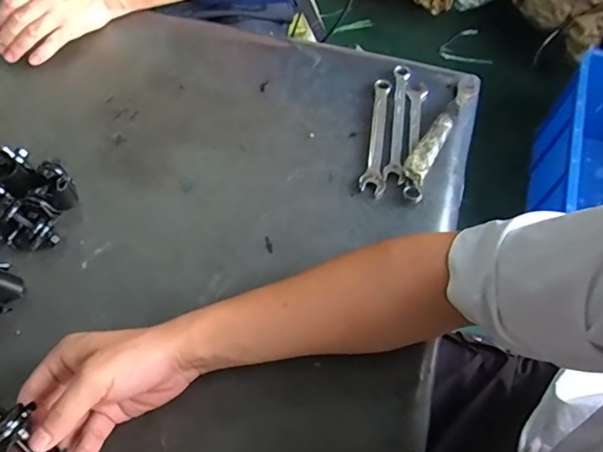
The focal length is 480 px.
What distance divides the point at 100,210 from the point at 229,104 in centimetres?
19.4

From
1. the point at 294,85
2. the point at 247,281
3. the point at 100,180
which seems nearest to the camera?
the point at 247,281

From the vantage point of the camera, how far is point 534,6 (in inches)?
55.12

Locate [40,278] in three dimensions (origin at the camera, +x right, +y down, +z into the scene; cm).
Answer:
(-25.6, 5.2, 45.4)

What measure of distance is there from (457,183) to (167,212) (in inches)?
12.28

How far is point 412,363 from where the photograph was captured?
1.421ft

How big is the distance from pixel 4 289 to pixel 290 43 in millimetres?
434

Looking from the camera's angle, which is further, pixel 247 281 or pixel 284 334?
pixel 247 281

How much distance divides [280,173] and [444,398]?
1.105 feet

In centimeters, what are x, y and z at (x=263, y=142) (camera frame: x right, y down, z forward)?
(-4.4, -9.5, 54.2)

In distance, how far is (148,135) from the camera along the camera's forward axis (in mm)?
541

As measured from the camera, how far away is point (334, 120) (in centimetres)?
55.6

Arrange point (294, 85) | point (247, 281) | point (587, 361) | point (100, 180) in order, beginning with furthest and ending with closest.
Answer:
point (294, 85) → point (100, 180) → point (247, 281) → point (587, 361)

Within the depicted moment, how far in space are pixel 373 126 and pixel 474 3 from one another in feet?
3.92

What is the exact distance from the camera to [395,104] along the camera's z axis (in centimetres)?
56.1

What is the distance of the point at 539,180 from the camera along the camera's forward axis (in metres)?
1.32

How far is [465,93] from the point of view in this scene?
1.873 ft

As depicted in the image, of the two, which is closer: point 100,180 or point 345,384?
point 345,384

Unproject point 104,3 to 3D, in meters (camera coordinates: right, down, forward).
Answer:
(-0.254, -0.288, 0.604)

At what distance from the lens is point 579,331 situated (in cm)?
30.9

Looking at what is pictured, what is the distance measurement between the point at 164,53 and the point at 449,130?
14.09 inches

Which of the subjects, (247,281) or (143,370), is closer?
(143,370)

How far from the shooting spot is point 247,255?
473 mm
